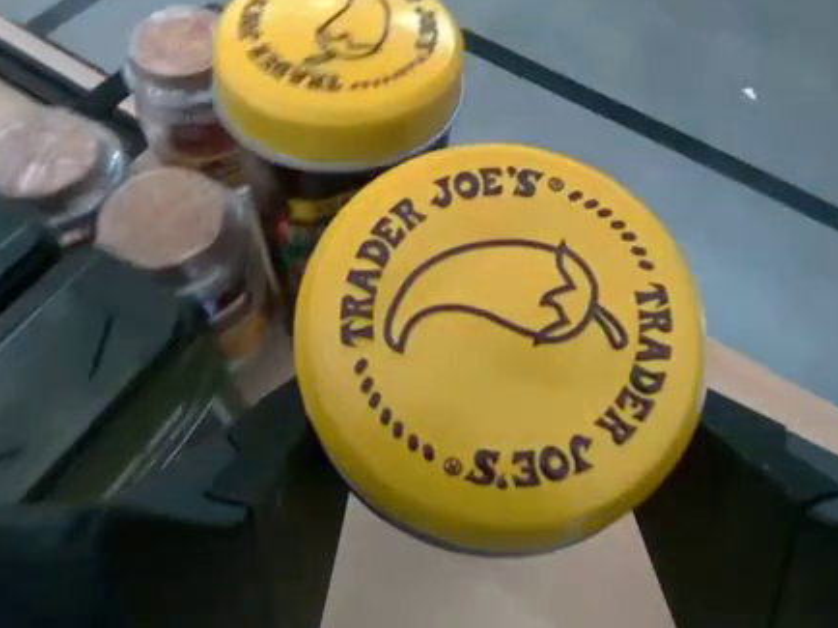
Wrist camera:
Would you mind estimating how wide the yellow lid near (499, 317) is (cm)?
4.8 cm

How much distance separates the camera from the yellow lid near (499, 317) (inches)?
2.9 in

